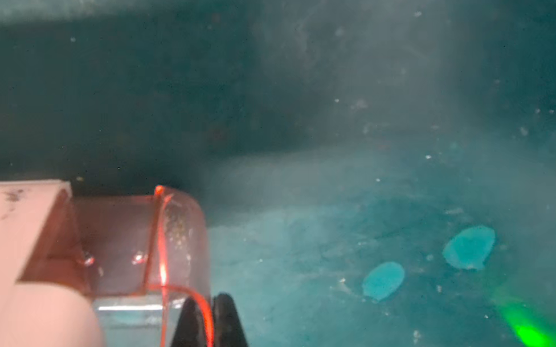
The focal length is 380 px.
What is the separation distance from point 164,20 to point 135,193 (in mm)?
48

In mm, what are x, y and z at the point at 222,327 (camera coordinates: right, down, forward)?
(-13, 30, 86)

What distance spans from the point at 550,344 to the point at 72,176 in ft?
0.632

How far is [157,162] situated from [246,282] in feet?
0.177

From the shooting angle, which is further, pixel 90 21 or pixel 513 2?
pixel 513 2

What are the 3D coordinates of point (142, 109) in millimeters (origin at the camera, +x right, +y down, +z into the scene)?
(-34, -15, 90)

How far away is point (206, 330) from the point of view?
8.8cm

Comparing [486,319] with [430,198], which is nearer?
[430,198]

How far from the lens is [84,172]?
96mm

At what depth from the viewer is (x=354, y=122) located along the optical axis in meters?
0.106

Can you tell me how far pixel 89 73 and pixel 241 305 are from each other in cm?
9.2

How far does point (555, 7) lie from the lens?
0.099 metres

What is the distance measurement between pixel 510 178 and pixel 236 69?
0.087 meters

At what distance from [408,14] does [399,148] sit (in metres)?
0.035

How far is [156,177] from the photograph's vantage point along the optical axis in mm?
103

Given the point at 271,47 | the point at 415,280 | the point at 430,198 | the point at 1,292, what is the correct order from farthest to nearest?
the point at 415,280, the point at 430,198, the point at 271,47, the point at 1,292

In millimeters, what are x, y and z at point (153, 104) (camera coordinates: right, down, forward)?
(-31, -16, 90)

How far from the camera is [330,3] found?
0.280 ft

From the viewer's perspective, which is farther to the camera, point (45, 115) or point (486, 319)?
point (486, 319)

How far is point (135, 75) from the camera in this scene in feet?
0.276

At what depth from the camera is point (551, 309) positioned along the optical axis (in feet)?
0.574

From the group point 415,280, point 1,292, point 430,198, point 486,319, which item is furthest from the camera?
point 486,319

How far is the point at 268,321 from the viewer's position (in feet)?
0.490
